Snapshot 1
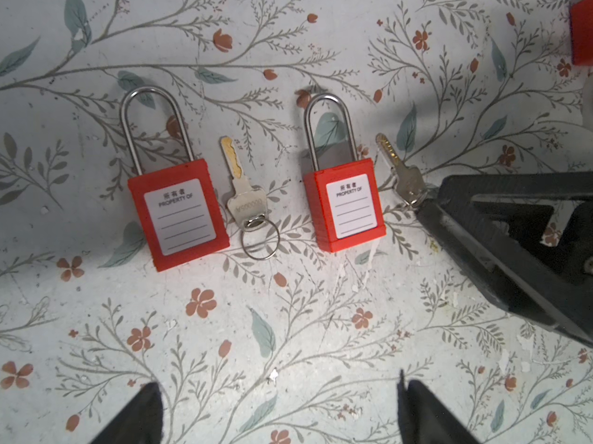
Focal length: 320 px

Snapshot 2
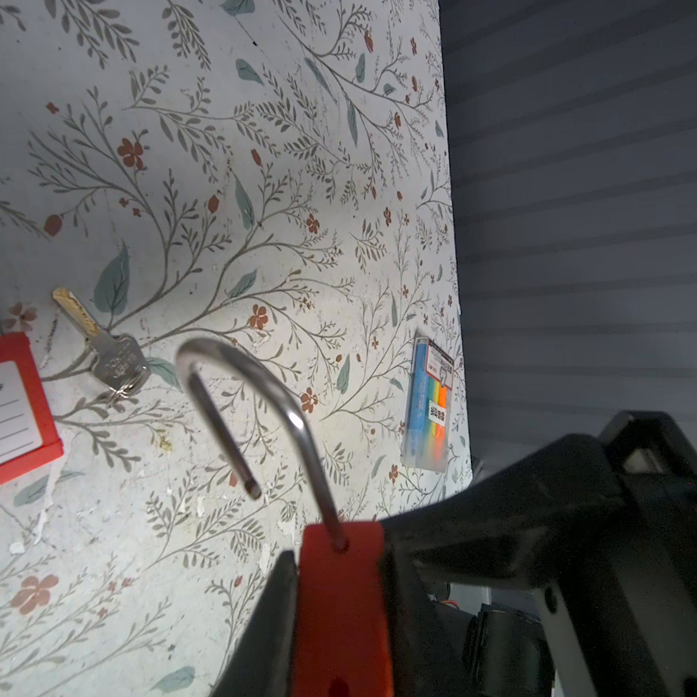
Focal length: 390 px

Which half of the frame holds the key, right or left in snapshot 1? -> right
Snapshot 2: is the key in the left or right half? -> left
